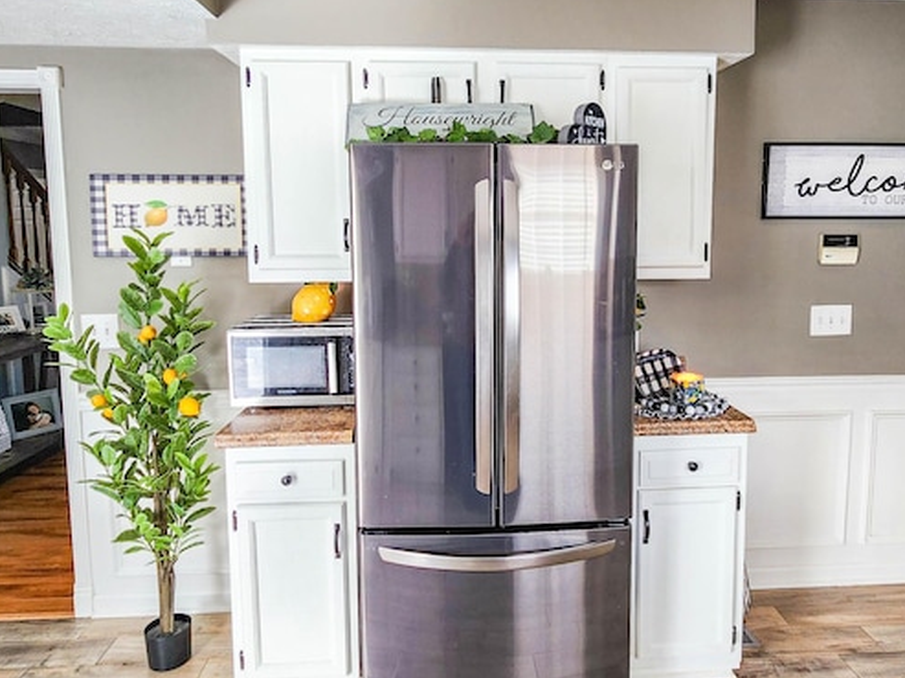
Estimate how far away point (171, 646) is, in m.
2.459
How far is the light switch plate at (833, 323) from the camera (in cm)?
294.7
